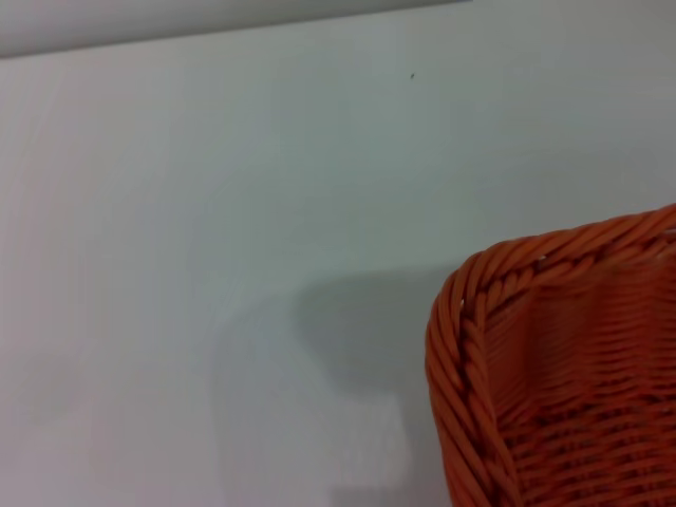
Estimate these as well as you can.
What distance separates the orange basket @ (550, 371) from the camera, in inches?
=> 10 inches.
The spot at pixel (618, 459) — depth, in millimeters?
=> The spot at pixel (618, 459) sits about 238 millimeters away.
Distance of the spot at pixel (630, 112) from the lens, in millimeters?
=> 311 millimeters or so.
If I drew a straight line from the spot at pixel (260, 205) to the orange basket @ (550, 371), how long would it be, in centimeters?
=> It comes to 15 centimeters.
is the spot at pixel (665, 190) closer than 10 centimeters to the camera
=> no
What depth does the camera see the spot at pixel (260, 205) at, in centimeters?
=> Estimated at 30 centimeters.
